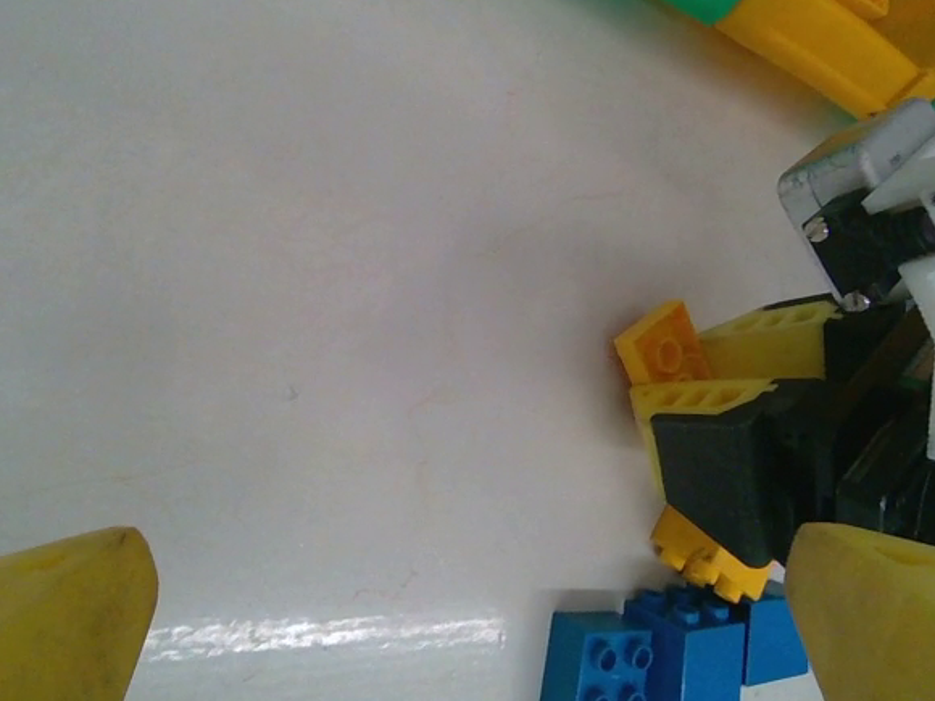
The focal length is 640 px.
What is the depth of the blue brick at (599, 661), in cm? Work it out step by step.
True size ~ 3.8 cm
Edges: (545, 661), (650, 661)
Size in pixels = 650 - 545 = 105 px
Depth = focal length * true size / size in pixels = 640 * 3.8 / 105 = 23.2 cm
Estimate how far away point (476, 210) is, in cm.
22.1
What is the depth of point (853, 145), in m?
0.14
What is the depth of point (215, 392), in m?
0.18
